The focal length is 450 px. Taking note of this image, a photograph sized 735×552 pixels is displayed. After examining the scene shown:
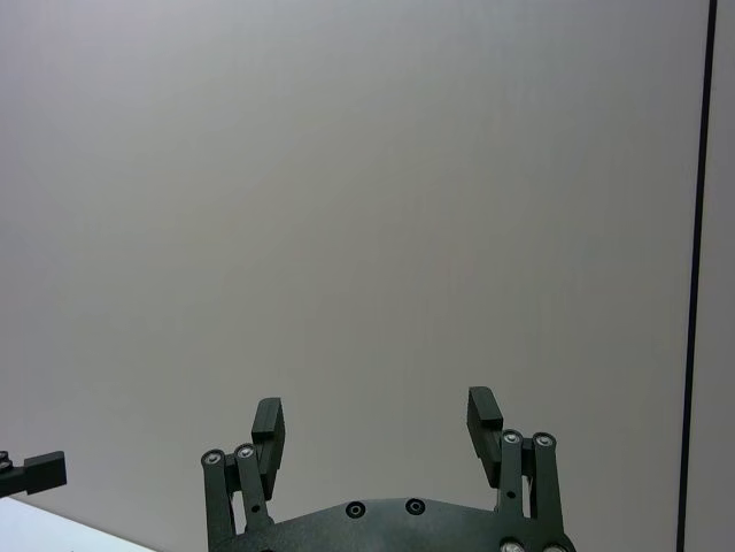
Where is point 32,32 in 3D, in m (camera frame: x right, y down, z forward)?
(-0.364, -0.267, 0.492)

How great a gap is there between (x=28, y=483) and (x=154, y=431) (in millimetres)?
229

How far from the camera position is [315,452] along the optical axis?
1.305ft

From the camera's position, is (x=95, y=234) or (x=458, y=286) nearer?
(x=458, y=286)

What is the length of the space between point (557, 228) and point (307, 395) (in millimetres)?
245

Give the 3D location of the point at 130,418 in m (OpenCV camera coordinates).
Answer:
(-0.250, 0.151, 0.478)

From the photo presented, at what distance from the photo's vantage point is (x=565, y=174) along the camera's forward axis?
12.14 inches

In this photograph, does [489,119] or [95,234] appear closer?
[489,119]

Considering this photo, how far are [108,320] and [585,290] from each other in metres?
0.459

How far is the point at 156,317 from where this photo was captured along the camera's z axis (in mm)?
456

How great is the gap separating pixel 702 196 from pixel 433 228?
17.2 cm

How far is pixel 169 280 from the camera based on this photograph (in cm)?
44.8

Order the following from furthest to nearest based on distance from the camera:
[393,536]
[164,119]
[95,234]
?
[95,234]
[164,119]
[393,536]

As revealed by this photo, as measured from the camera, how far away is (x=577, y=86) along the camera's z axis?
11.88 inches

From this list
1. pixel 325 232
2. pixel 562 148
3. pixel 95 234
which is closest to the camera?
pixel 562 148

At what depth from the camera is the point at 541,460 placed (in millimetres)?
139

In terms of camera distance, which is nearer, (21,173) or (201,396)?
(201,396)

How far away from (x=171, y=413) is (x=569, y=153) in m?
0.430

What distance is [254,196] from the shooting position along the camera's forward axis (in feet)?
1.328

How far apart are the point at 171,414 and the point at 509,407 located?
330 millimetres

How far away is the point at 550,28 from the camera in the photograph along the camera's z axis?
305 millimetres

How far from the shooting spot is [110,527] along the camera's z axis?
1.626ft

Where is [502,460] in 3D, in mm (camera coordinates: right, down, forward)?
(43, 58, 141)
